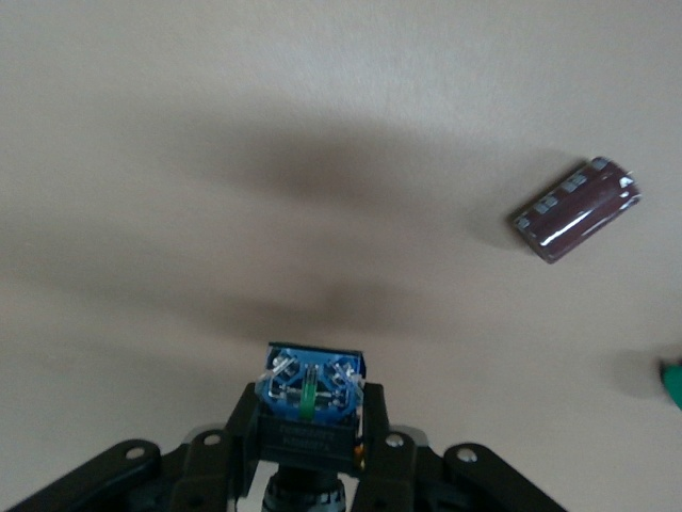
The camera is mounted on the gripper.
Query: From the camera, how far is the brown cylinder, in mm?
Result: Around 198 mm.
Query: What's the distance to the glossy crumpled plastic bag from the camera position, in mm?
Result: This image doesn't seem to have a glossy crumpled plastic bag in it.
Query: Depth reading at the spot at (x=451, y=462), in mm?
Result: Around 106 mm.
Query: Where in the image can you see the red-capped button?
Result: I can't spot any red-capped button.
Query: What's the z-distance of the spot at (x=655, y=399) from the camera, in mm?
Result: Roughly 261 mm.
